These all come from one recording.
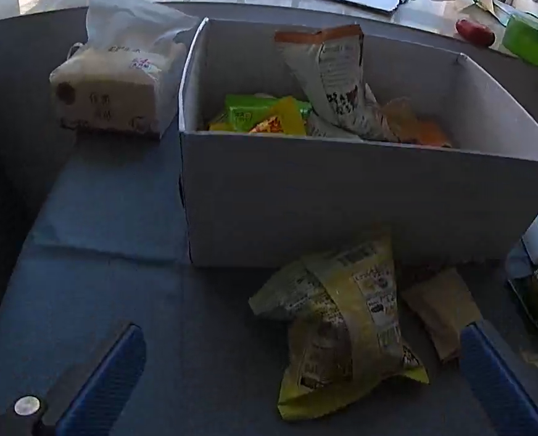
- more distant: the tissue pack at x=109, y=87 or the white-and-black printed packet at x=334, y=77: tissue pack
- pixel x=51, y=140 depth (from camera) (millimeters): 508
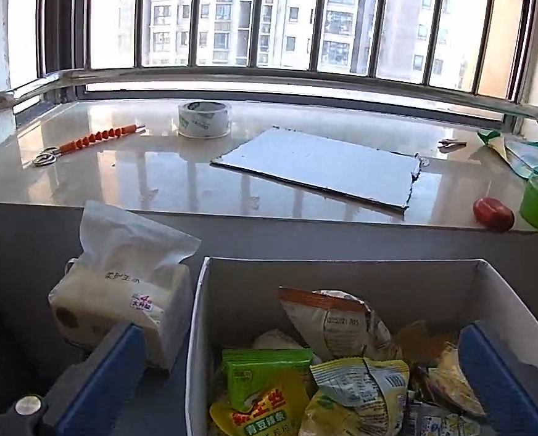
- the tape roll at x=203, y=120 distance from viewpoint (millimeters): 624
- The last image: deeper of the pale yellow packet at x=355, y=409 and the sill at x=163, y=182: sill
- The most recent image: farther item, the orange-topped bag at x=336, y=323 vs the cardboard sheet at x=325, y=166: cardboard sheet
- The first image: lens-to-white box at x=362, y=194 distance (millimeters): 232
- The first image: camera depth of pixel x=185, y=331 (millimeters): 245
